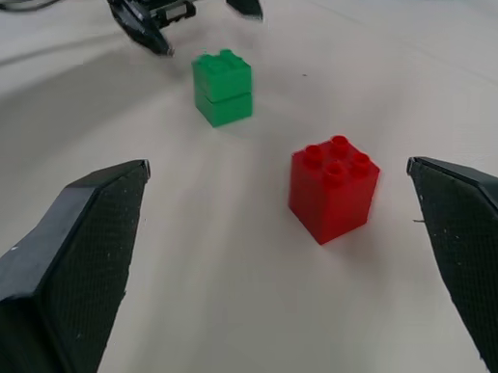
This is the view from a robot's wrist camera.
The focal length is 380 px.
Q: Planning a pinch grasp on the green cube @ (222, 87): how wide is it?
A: 4.2 centimeters.
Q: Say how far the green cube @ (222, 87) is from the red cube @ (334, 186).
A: 11.6 centimeters.
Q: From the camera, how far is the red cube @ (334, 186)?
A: 16.8 centimeters.
